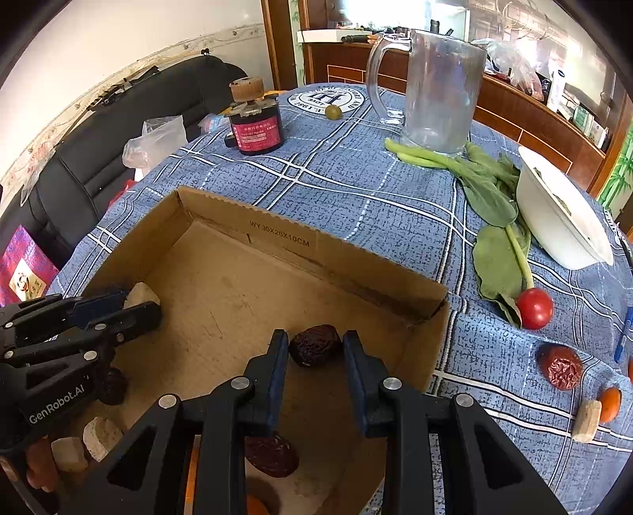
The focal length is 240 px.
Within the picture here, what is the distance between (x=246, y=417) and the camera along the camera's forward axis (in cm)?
6.3

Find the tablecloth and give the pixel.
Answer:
(356,178)

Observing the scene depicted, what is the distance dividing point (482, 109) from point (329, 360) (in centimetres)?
79.7

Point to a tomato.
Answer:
(533, 308)

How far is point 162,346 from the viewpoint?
5.20 inches

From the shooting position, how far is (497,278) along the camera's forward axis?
140mm

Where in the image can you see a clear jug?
[439,94]

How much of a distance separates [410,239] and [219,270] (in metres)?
0.14

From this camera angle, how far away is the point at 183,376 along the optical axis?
0.399 ft

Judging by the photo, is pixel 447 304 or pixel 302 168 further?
pixel 302 168

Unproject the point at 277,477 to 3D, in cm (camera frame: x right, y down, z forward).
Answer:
(-1.8, 10.5, 9.1)

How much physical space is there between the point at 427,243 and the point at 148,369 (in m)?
0.21

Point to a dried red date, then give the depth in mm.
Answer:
(315,344), 118 mm

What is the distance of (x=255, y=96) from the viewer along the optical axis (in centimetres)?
19.3

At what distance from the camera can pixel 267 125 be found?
221 millimetres

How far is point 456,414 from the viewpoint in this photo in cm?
5.6

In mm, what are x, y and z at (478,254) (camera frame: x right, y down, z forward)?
(126, -15, 154)

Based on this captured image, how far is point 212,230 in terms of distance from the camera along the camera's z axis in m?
0.18

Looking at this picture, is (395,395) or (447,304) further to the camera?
(447,304)

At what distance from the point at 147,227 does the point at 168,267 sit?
0.04 metres

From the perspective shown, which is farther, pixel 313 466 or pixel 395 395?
pixel 313 466
